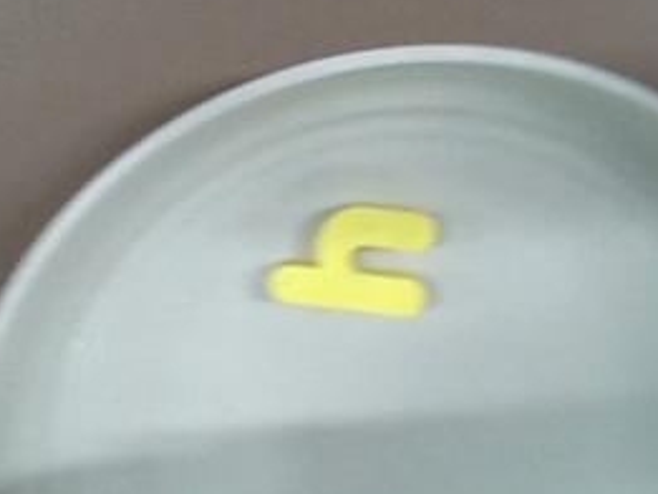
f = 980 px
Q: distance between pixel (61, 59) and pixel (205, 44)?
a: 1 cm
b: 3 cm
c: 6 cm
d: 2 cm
b

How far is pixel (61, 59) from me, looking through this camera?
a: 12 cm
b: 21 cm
b

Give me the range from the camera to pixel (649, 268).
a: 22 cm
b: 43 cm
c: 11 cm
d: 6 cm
a

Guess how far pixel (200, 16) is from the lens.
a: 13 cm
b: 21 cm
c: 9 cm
b

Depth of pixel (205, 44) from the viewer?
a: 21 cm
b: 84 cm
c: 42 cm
a

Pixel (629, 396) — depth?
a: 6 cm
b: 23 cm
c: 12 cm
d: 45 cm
b

